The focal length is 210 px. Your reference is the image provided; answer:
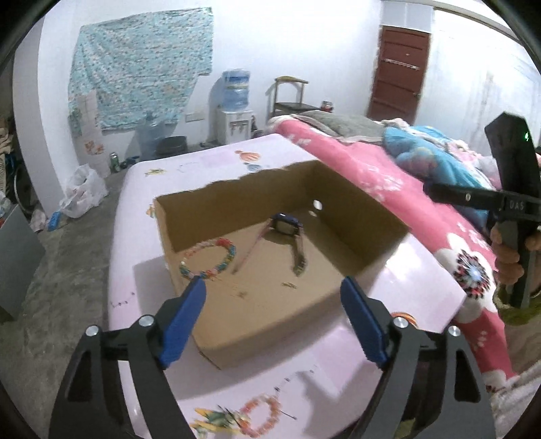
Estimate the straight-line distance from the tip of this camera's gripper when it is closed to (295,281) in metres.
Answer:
0.191

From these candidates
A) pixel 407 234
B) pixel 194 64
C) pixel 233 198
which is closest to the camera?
pixel 407 234

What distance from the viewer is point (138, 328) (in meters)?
0.063

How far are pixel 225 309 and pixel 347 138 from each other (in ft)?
2.470

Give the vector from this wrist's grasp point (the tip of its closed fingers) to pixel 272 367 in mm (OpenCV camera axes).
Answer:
(2, 139, 86)

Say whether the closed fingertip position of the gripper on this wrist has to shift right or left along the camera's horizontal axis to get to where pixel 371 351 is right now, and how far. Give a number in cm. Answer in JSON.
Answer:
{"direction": "right", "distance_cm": 4.1}

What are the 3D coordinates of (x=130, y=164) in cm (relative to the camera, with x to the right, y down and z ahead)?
(-129.7, -57.7, 153.7)

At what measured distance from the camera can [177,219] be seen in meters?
0.294

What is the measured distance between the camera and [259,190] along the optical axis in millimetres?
353

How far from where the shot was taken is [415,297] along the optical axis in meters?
0.294

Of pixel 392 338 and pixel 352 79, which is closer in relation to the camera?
pixel 392 338

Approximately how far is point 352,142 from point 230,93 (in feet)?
4.463

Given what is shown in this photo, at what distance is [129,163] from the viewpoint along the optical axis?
5.029 feet

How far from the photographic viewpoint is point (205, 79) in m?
1.495

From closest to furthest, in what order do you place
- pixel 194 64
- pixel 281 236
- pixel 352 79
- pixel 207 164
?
pixel 281 236 → pixel 207 164 → pixel 194 64 → pixel 352 79

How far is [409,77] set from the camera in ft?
5.763

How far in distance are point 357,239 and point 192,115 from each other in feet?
6.348

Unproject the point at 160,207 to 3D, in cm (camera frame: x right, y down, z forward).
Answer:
(-15.4, -2.9, 26.2)

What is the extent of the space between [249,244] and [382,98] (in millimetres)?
3213

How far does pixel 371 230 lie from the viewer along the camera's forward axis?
316 millimetres

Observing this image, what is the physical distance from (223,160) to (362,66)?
2.930m

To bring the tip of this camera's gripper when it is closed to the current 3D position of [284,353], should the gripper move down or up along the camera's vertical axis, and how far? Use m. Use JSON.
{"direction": "down", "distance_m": 0.126}

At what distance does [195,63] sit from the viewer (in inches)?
52.73

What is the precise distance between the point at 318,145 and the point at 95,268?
3.869 ft

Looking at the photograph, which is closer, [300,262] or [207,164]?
[300,262]

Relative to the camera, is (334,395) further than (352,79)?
No

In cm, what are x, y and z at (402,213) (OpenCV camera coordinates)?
(31.9, -3.5, 43.5)
